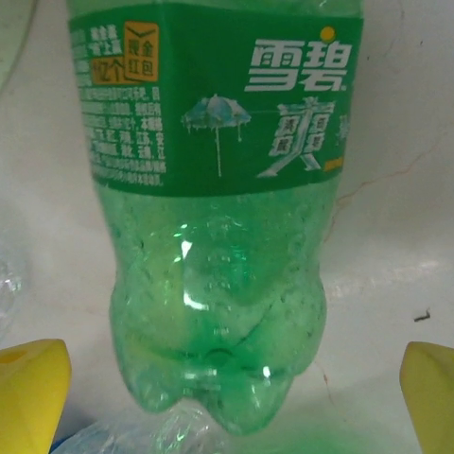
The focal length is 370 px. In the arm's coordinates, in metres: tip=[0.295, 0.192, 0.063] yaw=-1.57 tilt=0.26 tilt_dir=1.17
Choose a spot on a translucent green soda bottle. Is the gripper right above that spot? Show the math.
Translucent green soda bottle: pixel (224, 237)
Spot straight below the gripper: (236, 359)
Offset right in the image: about -0.004 m
Offset up in the image: about 0.032 m
Image right, in the arm's axes = (cos(yaw), sin(yaw)) = (cos(-1.57), sin(-1.57)) = (0.001, -1.000)
Image up, in the arm's axes = (-sin(yaw), cos(yaw)) = (1.000, 0.001)
Move = offset right * image right + offset up * image up = -0.004 * (0.001, -1.000) + 0.032 * (1.000, 0.001) = (0.032, 0.004) m
New position = tip + move = (0.295, 0.192) + (0.032, 0.004) = (0.327, 0.196) m
Distance to move = sqrt(0.032^2 + 0.004^2) = 0.032 m
Lined up (within 0.02 m)? 0.032 >= 0.02, so no
